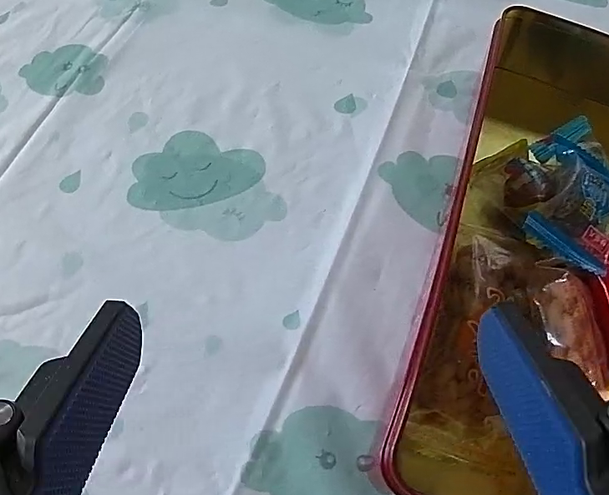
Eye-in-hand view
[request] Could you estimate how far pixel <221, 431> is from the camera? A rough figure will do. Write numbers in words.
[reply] nineteen centimetres
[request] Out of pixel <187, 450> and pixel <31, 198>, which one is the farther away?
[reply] pixel <31, 198>
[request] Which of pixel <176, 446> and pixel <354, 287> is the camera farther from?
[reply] pixel <354, 287>
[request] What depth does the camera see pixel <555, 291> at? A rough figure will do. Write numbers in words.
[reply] eighteen centimetres
